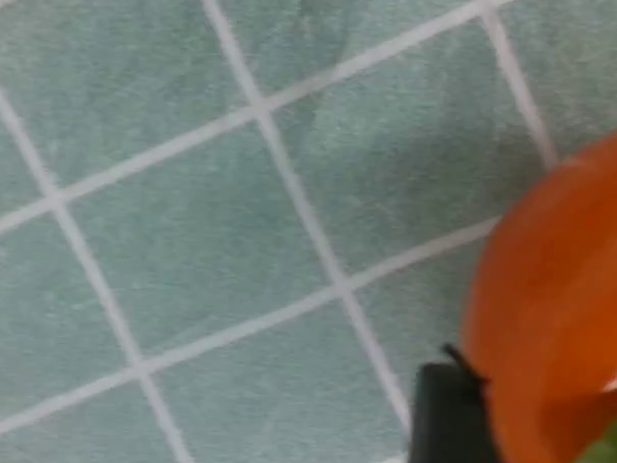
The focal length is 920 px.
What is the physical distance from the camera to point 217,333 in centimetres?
18.6

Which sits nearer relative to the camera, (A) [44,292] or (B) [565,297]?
(B) [565,297]

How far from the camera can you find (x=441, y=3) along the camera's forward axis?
169mm

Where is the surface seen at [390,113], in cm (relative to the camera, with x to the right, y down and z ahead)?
(1.6, -2.2, 17.4)

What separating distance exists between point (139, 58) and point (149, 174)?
23 mm

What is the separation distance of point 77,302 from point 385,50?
0.080 m

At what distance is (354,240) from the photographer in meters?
0.180

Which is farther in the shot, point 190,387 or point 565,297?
point 190,387

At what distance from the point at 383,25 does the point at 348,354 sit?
6.5cm

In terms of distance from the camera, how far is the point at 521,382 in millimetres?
130

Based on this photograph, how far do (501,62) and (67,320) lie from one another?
0.100m

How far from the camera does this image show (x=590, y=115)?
171 mm

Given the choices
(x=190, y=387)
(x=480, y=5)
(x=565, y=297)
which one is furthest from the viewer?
(x=190, y=387)

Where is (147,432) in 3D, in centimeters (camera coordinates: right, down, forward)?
(-3.4, 4.2, 19.2)

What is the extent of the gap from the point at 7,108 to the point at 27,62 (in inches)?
0.40

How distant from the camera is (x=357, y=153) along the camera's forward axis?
0.577 ft

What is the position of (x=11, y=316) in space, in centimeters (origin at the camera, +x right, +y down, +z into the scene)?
(-6.1, 1.8, 18.8)

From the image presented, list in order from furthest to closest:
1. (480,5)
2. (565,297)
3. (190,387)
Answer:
(190,387), (480,5), (565,297)

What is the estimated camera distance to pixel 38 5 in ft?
0.569

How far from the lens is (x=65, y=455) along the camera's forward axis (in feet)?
0.638

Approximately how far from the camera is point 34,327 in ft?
0.619

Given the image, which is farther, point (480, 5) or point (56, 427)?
point (56, 427)

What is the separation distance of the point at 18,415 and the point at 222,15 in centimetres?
9.4
